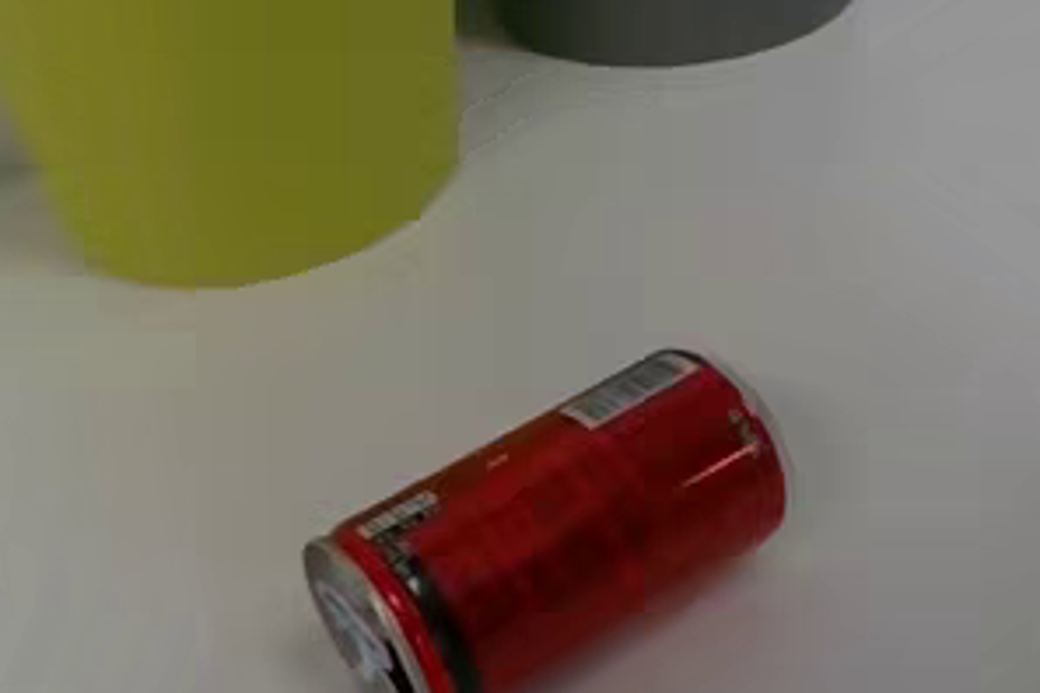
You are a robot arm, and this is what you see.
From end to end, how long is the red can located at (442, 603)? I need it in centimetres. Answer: about 10.9 centimetres
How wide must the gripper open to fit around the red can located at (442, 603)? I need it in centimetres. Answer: about 4.8 centimetres
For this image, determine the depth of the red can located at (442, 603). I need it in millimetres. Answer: about 282 millimetres
